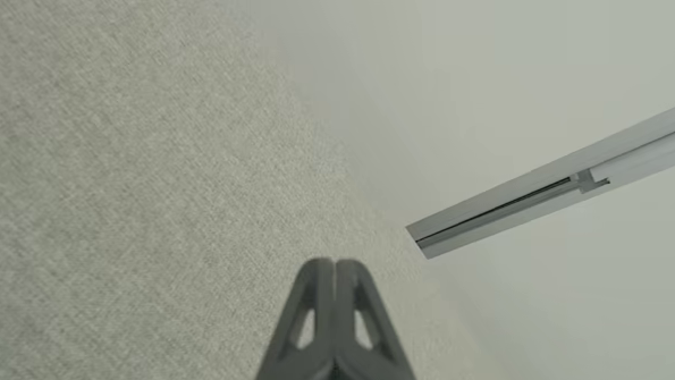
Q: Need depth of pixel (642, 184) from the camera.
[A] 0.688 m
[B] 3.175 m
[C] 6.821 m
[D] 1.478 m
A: A
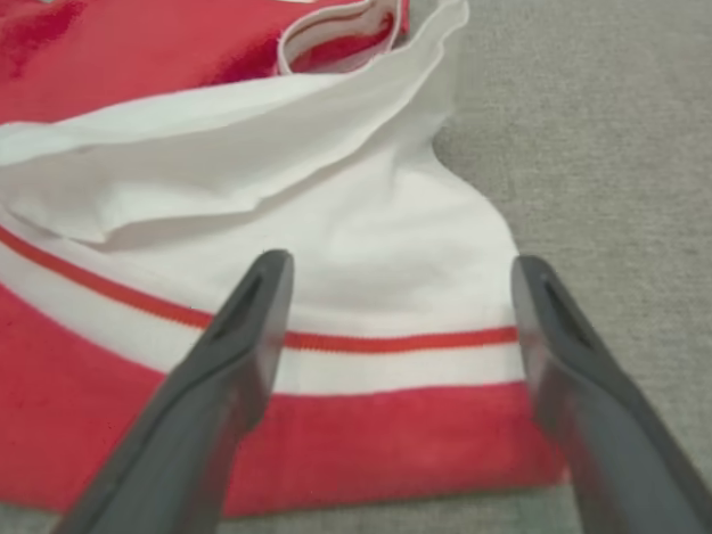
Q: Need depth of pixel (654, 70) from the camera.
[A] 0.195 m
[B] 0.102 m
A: A
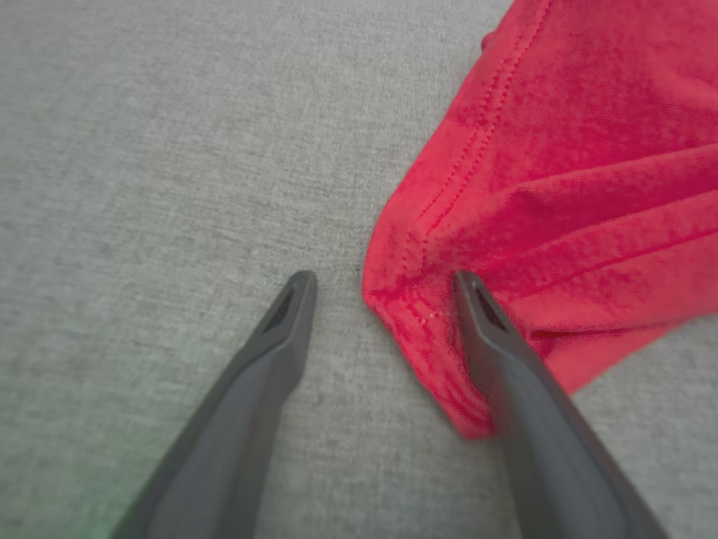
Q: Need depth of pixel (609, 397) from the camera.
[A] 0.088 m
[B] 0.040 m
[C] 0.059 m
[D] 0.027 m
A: A
